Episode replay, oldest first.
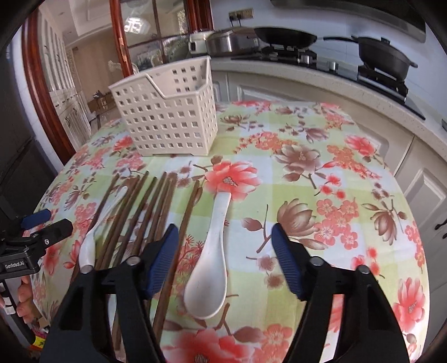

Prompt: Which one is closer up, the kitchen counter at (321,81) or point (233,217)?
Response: point (233,217)

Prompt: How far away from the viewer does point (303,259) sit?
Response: 0.077 m

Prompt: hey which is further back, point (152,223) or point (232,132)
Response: point (232,132)

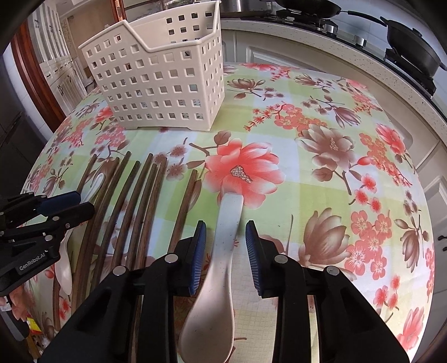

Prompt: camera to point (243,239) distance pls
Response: 0.130 m

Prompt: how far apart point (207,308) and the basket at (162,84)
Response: 0.197 m

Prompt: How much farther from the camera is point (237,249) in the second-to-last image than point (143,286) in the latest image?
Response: 0.104 m

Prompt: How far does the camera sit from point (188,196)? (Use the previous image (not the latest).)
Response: 0.220 m

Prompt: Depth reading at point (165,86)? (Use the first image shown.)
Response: 0.253 m

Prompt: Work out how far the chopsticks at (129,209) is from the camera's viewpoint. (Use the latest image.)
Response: 0.146 m

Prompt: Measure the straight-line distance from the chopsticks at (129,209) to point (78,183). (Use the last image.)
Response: 0.112 m

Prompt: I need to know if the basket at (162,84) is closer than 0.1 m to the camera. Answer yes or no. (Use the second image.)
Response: no

